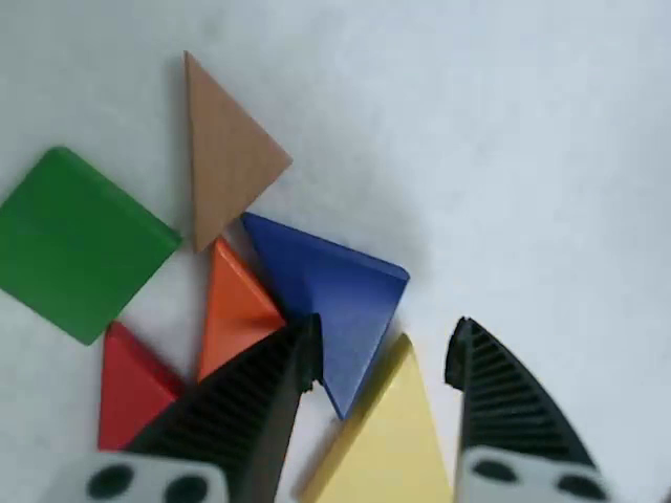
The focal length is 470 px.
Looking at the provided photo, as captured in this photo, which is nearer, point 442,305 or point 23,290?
point 23,290

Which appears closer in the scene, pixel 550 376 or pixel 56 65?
pixel 56 65

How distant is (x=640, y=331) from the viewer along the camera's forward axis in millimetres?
160

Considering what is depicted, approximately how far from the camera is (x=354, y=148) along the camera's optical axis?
125 millimetres

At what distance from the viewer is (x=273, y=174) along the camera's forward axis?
118mm

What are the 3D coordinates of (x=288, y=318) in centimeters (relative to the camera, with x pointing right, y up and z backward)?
(-1.5, -1.8, -12.9)

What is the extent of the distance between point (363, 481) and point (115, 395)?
7.8cm

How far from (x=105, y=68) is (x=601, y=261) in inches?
5.85

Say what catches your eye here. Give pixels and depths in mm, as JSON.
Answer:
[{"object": "green square", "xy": [80, 241], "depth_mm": 111}]

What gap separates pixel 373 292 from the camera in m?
0.13

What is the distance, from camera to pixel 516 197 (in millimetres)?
138

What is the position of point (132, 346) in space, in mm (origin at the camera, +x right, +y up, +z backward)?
(-56, -25, -125)

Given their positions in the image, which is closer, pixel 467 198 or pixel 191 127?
pixel 191 127

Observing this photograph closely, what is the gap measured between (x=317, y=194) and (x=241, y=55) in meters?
0.04

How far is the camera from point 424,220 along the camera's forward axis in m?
0.14

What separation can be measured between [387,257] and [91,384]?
89 mm

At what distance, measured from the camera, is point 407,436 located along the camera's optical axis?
0.483ft

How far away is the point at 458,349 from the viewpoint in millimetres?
114
